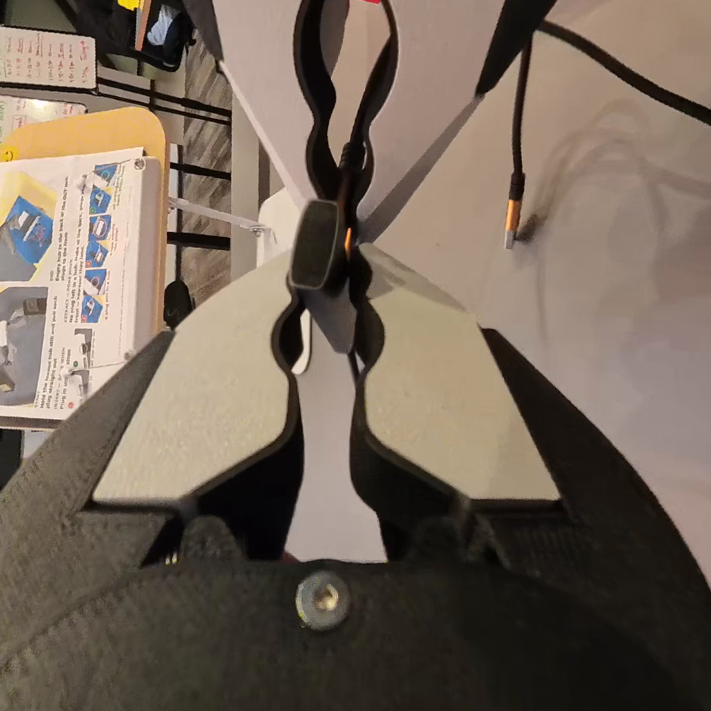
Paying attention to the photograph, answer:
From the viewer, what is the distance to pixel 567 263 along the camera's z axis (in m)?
0.234

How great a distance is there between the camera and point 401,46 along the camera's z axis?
8.6cm

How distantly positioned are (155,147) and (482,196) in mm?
343

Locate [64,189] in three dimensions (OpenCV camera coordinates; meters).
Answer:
(-0.317, -0.182, 0.444)

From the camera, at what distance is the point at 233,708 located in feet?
0.153

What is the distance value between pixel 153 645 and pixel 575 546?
5.1 centimetres

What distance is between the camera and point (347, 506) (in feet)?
1.408

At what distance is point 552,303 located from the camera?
0.244m

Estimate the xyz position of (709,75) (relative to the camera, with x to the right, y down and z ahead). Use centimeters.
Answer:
(14.4, -11.5, 17.5)

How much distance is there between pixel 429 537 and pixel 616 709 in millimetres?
22

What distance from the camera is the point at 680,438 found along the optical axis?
20.1cm

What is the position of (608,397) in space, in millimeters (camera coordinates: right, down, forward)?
(118, 16, 224)

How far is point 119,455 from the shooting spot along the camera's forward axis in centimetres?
7.0

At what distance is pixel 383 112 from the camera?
97 mm

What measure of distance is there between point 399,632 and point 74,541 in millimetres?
42

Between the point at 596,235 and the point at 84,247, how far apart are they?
0.462 meters

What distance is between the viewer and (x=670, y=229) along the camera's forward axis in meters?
0.194
